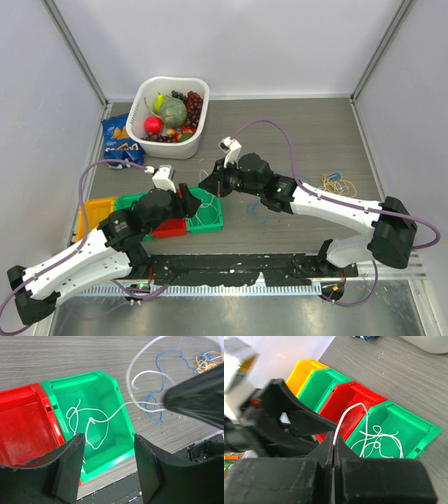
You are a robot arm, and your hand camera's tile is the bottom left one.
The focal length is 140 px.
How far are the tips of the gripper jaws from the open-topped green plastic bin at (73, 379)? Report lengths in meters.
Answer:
0.159 m
